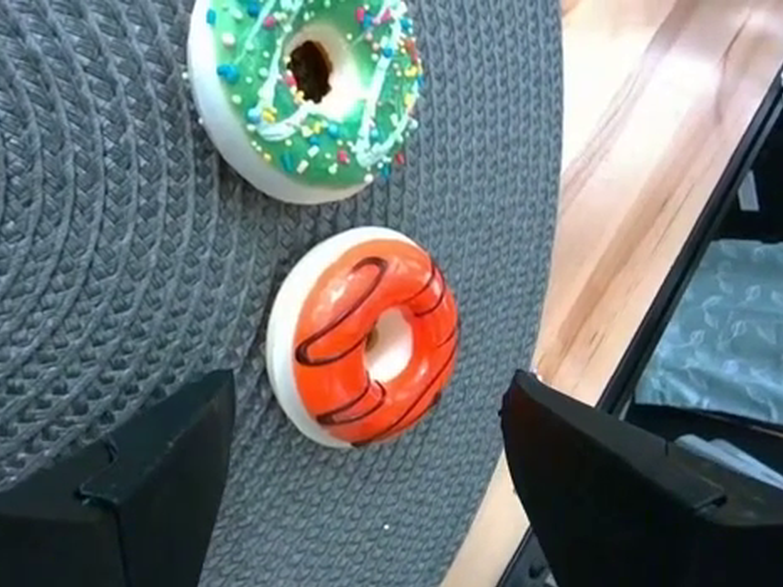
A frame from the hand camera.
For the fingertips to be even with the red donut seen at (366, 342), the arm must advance 11mm.
